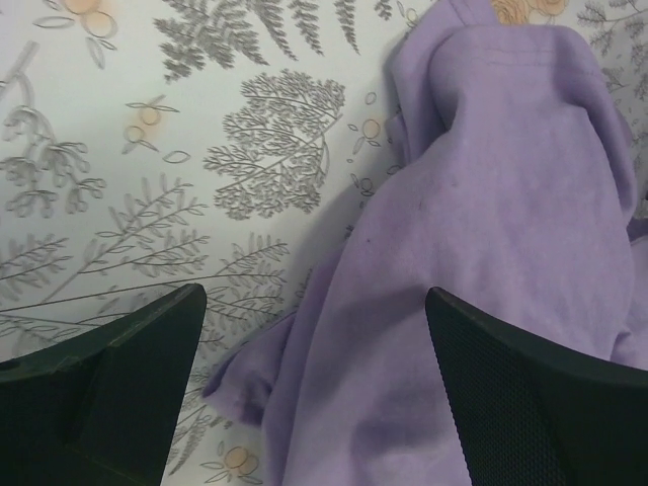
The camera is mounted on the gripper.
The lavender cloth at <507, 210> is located 9 cm from the end effector's fingertips.
